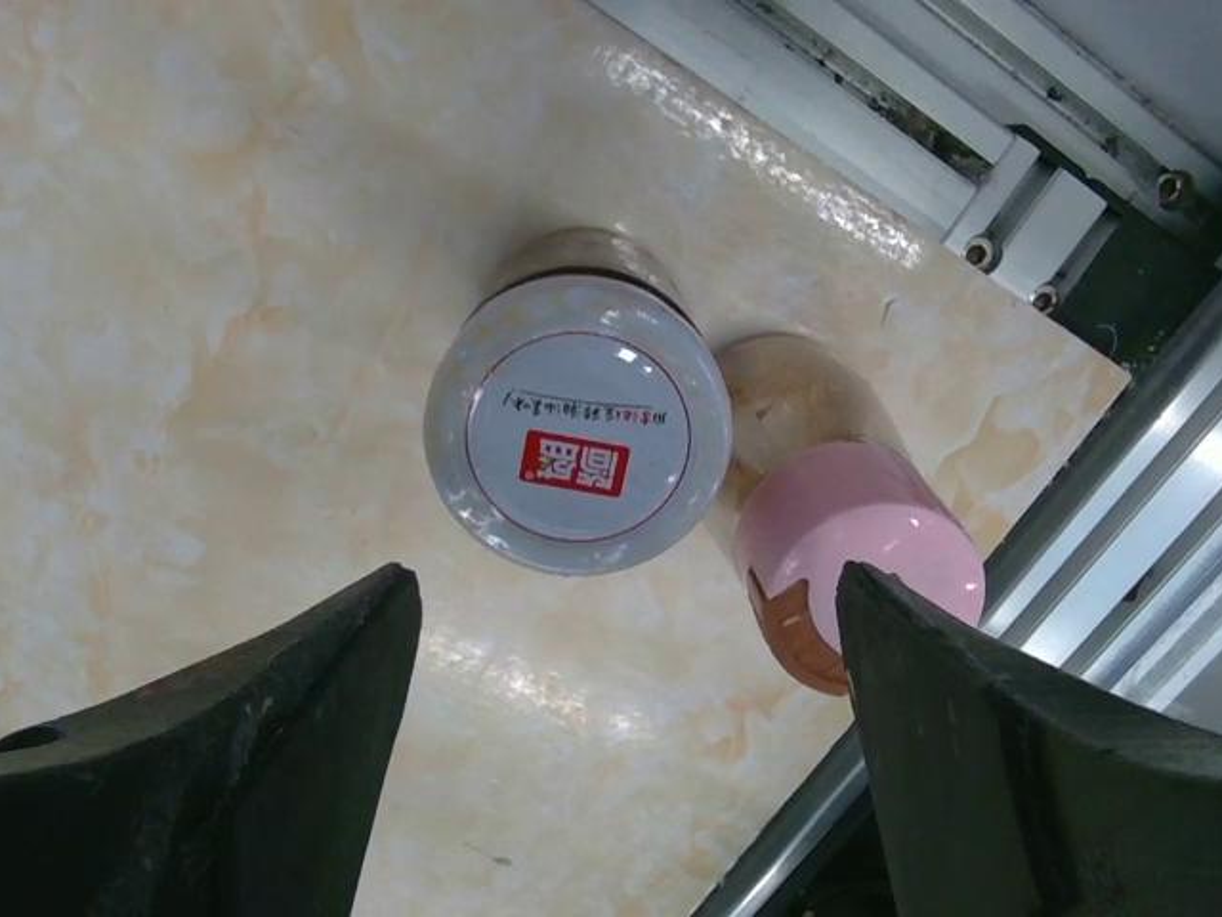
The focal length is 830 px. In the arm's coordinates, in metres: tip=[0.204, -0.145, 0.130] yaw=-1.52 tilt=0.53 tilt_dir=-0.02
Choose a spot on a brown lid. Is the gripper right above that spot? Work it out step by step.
Brown lid: at (802, 654)
Going straight down, the gripper lands at: (625, 525)
Gap right in the picture ≈ 0.037 m
Gap up in the picture ≈ -0.027 m
Picture right, in the arm's axes = (cos(yaw), sin(yaw)) = (cos(-1.52), sin(-1.52)) = (0.051, -0.999)
Picture up, in the arm's axes = (-sin(yaw), cos(yaw)) = (0.999, 0.051)
Move = gap right · picture right + gap up · picture up = 0.037 · (0.051, -0.999) + (-0.027) · (0.999, 0.051) = (-0.025, -0.038) m
New position = tip + move = (0.204, -0.145) + (-0.025, -0.038) = (0.179, -0.183) m
Distance to move = √((-0.025)² + (-0.038)²) = 0.045 m
Lined up (within 0.02 m)? 0.045 ≥ 0.02, so no
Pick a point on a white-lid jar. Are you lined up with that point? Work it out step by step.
White-lid jar: at (579, 419)
Going straight down, the gripper lands at: (625, 525)
Gap right in the picture ≈ -0.009 m
Gap up in the picture ≈ 0.023 m
Picture right, in the arm's axes = (cos(yaw), sin(yaw)) = (cos(-1.52), sin(-1.52)) = (0.051, -0.999)
Picture up, in the arm's axes = (-sin(yaw), cos(yaw)) = (0.999, 0.051)
Move = gap right · picture right + gap up · picture up = -0.009 · (0.051, -0.999) + 0.023 · (0.999, 0.051) = (0.023, 0.010) m
New position = tip + move = (0.204, -0.145) + (0.023, 0.010) = (0.227, -0.135) m
Distance to move = √(0.023² + 0.010²) = 0.025 m
Lined up (within 0.02 m)? 0.025 ≥ 0.02, so no
